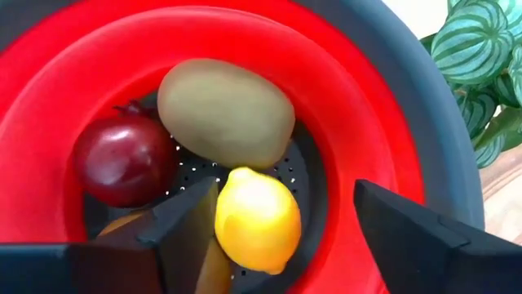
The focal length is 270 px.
Suppose the robot is aiming for the dark red fruit located at [122, 159] but is positioned above the brownish-green kiwi by mistake. To fix this, should it move right or left? Format: JSON
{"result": "left"}
Would the left-right distance between the dark red fruit located at [122, 159] and the brownish-green kiwi start shrinking if the dark red fruit located at [122, 159] rolled toward the right of the picture? Format: JSON
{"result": "yes"}
The red bowl located at [342, 122] should sit in the middle of the final image. Trimming is not allowed, only adding canvas: which side, left or right? Format: JSON
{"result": "right"}
If you cut the photo in half but wanted to keep the part of the red bowl located at [342, 122], which half would you throw away, left or right? Format: JSON
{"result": "left"}
